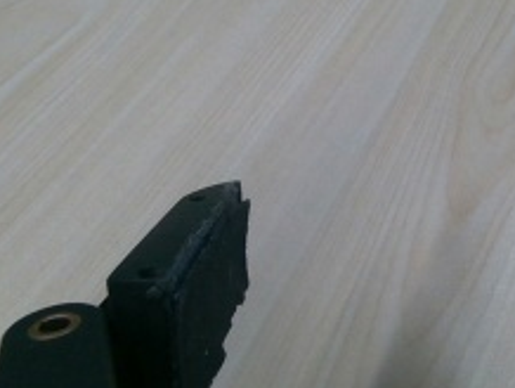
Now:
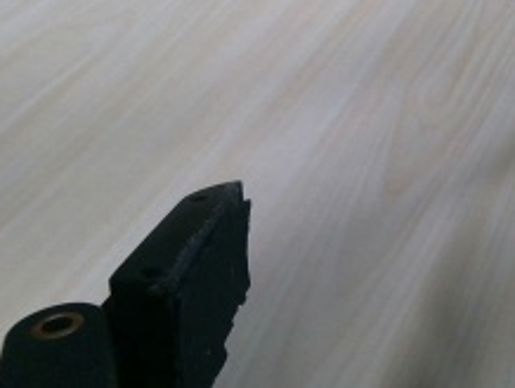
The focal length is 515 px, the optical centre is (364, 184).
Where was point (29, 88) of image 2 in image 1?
[7, 67]
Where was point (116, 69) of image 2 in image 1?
[114, 45]
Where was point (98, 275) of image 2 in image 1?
hidden
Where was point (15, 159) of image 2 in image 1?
out of view
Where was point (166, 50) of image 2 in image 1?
[174, 22]
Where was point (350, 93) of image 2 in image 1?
[399, 84]
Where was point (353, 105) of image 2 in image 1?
[402, 99]
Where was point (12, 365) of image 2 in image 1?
on the gripper
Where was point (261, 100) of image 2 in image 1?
[293, 90]
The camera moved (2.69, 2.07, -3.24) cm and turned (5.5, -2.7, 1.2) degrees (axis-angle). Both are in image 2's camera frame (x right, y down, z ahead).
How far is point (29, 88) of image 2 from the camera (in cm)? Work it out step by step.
Match in image 1: (7, 67)
Lens distortion: small
Corrected for the turn = (7, 67) rotated by (-5.5, 2.7, -1.2) degrees = (45, 128)
Parallax in y = 128 - 88 = 40 px
Pixels from centre = 128 - 184 = -56 px
Depth = (focal length * move down - pixels from centre * move ahead) / parallax = (515 * 2.07 - (-56) * (-3.24)) / 40 = (1066.05 - 181.44) / 40 = 884.61 / 40 = 22.1 cm
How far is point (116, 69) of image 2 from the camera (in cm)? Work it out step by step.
Match in image 1: (114, 45)
Lens distortion: small
Corrected for the turn = (114, 45) rotated by (-5.5, 2.7, -1.2) degrees = (146, 104)
Parallax in y = 104 - 69 = 35 px
Pixels from centre = 104 - 184 = -80 px
Depth = (focal length * move down - pixels from centre * move ahead) / parallax = (515 * 2.07 - (-80) * (-3.24)) / 35 = (1066.05 - 259.2) / 35 = 806.85 / 35 = 23.1 cm
